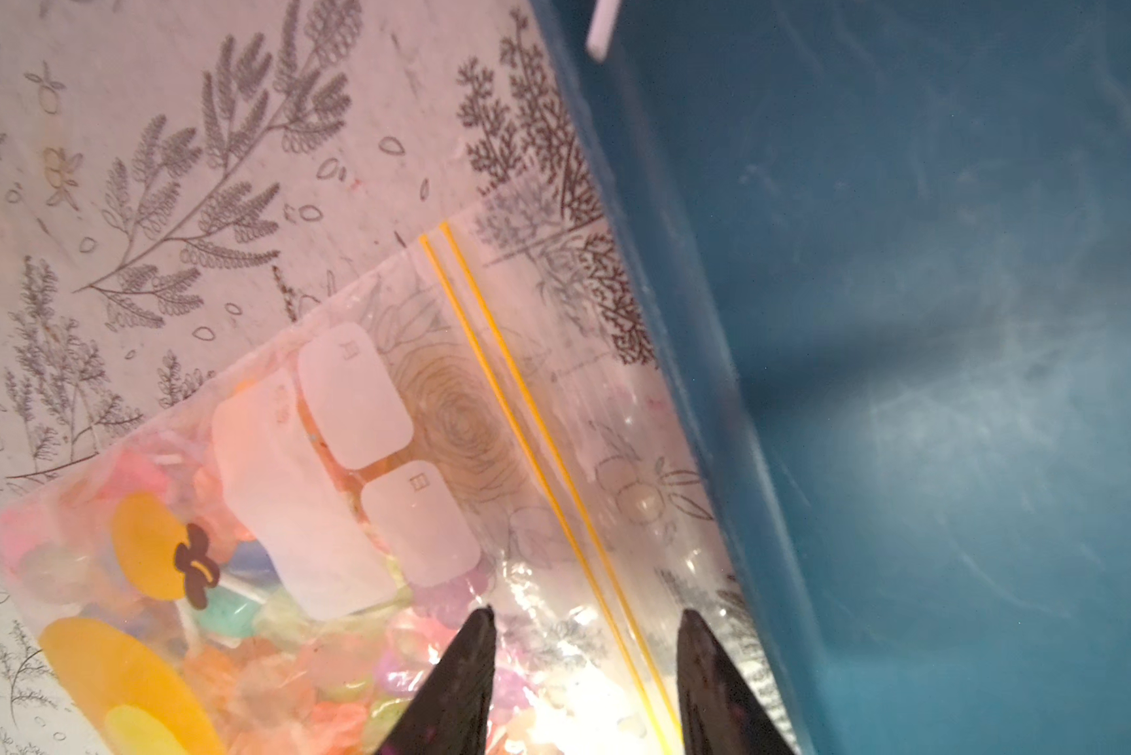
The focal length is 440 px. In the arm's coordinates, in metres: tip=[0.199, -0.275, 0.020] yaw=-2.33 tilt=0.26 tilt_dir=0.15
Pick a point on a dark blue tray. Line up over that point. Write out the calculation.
Dark blue tray: at (915, 169)
Where the gripper would land: (596, 593)
Gap right in the picture ≈ 0.048 m
Gap up in the picture ≈ 0.084 m
Picture right, in the arm's axes = (cos(yaw), sin(yaw)) = (cos(-2.33), sin(-2.33)) = (-0.688, -0.725)
Picture up, in the arm's axes = (-sin(yaw), cos(yaw)) = (0.725, -0.688)
Move = gap right × picture right + gap up × picture up = 0.048 × (-0.688, -0.725) + 0.084 × (0.725, -0.688) = (0.028, -0.093) m
Target = tip + move = (0.199, -0.275) + (0.028, -0.093) = (0.227, -0.368) m
Length of the move = √(0.028² + (-0.093)²) = 0.097 m
Already lined up (within 0.02 m)? 0.097 ≥ 0.02, so no
